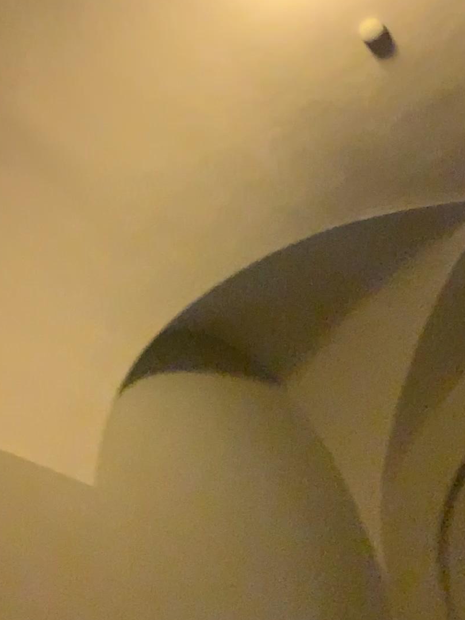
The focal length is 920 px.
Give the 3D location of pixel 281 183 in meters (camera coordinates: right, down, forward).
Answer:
(0.23, -0.58, 4.27)

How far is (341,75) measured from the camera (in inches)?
154

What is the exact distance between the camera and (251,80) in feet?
12.5

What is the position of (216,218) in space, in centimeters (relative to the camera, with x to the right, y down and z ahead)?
(-7, -42, 420)

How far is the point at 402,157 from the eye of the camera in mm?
4342

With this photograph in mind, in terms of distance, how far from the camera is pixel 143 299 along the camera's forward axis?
13.5ft

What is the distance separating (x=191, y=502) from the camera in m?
4.31

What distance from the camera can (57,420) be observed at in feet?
12.1

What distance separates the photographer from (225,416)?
196 inches

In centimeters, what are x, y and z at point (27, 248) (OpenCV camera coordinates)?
(-79, -24, 361)

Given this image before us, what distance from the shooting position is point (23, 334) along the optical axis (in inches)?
142

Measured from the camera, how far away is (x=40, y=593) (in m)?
3.23
